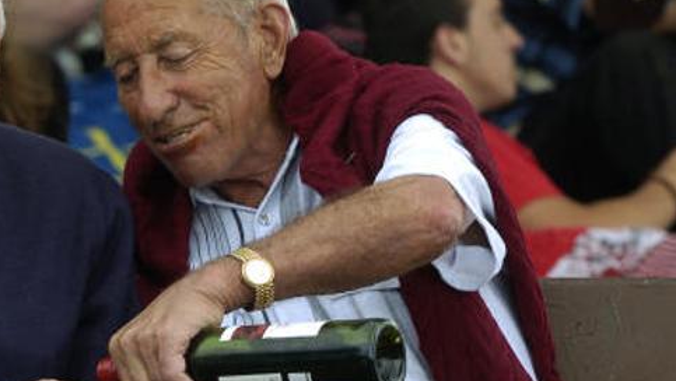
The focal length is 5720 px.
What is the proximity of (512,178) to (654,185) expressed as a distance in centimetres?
65

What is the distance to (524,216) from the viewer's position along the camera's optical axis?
15.0 meters

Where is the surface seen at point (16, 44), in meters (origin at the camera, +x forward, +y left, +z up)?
(14.26, 0.80, 0.36)

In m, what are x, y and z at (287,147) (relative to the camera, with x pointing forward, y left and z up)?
(9.95, 0.09, 0.07)

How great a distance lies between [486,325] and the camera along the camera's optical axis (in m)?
9.39

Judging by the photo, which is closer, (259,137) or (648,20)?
(259,137)

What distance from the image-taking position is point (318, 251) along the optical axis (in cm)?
906

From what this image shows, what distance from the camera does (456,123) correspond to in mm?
9529

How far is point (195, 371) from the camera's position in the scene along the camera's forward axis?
8.65 metres

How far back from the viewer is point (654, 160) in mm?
15837

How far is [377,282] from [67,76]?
7.31 metres

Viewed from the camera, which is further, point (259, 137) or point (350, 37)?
point (350, 37)

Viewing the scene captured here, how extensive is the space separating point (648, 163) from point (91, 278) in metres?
6.32

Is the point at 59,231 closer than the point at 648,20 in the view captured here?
Yes

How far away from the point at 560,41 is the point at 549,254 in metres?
1.77

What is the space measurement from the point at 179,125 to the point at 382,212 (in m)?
0.78

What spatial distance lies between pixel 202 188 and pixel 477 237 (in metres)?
0.77

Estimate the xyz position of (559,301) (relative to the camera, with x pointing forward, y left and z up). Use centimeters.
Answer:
(1034, -40, -20)

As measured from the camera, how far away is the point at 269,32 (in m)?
9.93

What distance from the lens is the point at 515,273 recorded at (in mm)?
9583

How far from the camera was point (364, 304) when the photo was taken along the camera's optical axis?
9.63 meters
